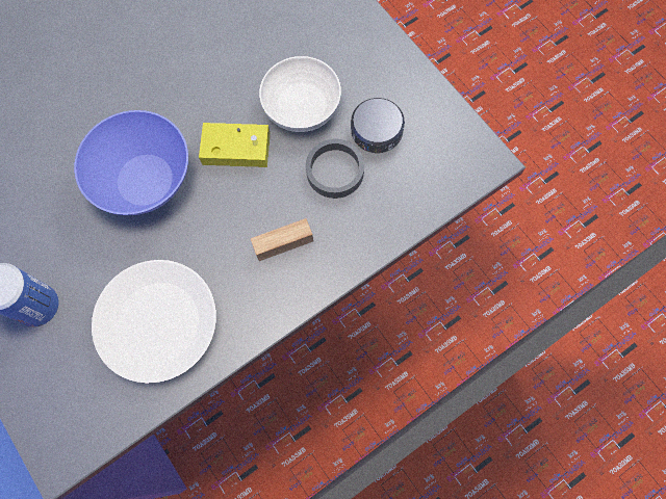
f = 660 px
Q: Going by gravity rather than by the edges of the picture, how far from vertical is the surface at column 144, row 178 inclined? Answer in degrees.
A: 90
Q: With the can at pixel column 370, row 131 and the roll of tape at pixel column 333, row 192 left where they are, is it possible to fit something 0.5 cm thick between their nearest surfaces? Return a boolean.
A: True
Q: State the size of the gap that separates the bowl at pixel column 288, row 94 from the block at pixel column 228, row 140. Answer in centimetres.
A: 0.9
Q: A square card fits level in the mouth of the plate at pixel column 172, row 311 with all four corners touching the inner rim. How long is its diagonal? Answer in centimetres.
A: 17.6
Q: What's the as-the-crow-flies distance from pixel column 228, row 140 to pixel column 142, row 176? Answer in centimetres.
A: 15.1
